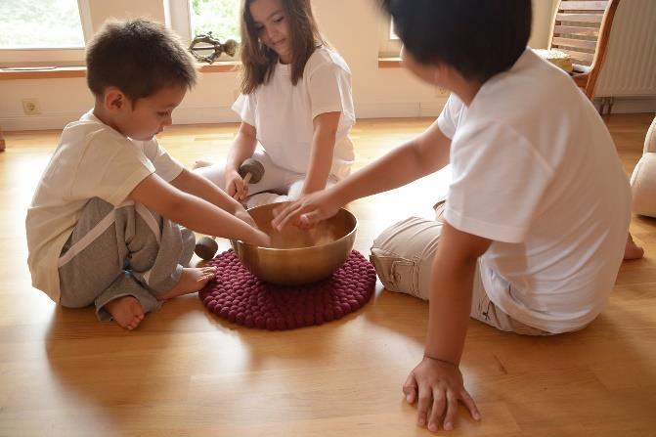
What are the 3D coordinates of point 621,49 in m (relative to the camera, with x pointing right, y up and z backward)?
(1.51, 0.87, -2.63)

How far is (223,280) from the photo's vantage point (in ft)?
3.66

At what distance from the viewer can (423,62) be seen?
24.9 inches

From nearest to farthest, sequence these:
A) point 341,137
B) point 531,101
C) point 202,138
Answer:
point 531,101, point 341,137, point 202,138

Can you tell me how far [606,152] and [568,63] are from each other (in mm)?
1634

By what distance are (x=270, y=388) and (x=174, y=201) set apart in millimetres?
377

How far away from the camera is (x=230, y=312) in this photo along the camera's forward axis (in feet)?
3.26

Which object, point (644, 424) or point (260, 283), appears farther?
point (260, 283)

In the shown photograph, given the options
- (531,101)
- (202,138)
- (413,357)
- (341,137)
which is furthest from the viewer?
(202,138)

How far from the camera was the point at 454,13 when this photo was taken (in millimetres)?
574

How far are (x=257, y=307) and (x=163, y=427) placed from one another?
0.31 meters

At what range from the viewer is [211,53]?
8.53ft

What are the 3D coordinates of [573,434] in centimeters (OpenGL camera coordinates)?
(35, -31, -73)

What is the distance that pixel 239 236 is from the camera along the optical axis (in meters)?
0.99

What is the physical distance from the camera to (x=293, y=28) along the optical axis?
4.31 feet

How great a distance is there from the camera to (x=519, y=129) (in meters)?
0.60

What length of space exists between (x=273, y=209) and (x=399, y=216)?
1.40 ft

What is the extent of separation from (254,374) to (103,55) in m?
0.63

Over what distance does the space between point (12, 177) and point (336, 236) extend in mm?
1348

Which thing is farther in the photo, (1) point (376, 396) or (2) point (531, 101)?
(1) point (376, 396)

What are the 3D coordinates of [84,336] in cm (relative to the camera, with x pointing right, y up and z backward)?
(-46, -22, -96)

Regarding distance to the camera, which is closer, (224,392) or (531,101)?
(531,101)

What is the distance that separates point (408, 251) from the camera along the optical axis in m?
1.04
